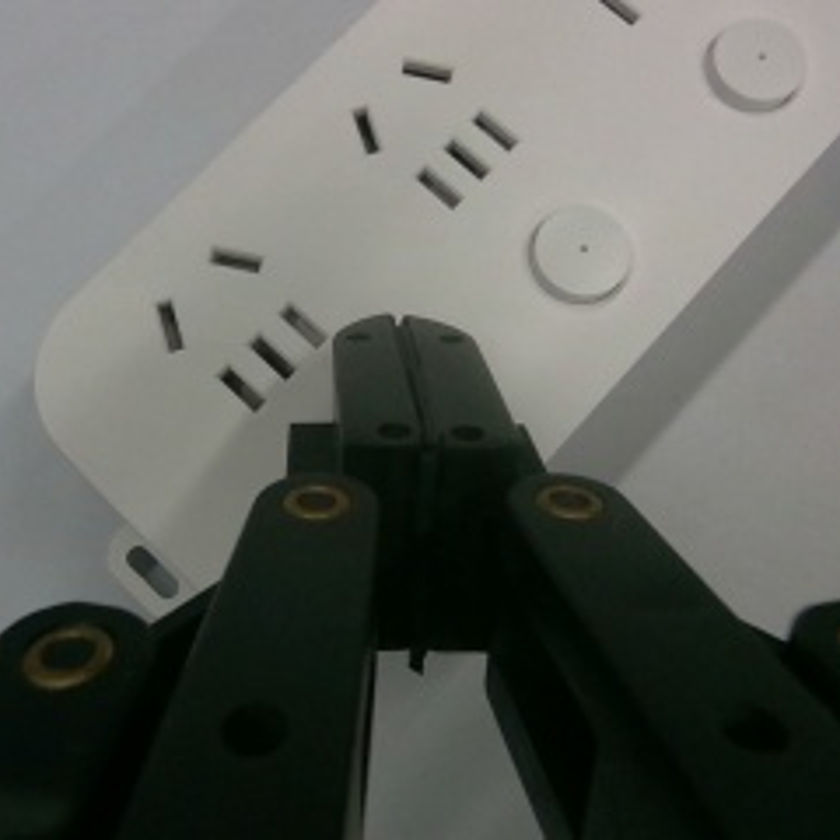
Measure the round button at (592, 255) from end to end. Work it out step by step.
Real size ≈ 1.5 cm
Edge pixels: (533, 255), (631, 255)
Size in pixels = 631 − 533 = 98 px
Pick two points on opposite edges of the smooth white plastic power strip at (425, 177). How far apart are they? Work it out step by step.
Real size ≈ 6.7 cm
Edge pixels: (317, 66), (620, 377)
Size in pixels = √((620 − 317)² + (377 − 66)²) = 434 px
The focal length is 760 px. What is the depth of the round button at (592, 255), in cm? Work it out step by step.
Depth = focal length × real size / size in pixels = 760 × 1.5 / 98 = 11.6 cm
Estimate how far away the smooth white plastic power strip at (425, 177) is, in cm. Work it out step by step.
Depth = focal length × real size / size in pixels = 760 × 6.7 / 434 = 11.7 cm
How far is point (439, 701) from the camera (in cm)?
13.1
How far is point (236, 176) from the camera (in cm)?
11.5
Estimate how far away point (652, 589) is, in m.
0.063
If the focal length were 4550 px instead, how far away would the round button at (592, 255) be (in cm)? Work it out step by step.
Depth = focal length × real size / size in pixels = 4550 × 1.5 / 98 = 69.6 cm
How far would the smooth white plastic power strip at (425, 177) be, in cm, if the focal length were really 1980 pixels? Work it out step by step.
Depth = focal length × real size / size in pixels = 1980 × 6.7 / 434 = 30.6 cm
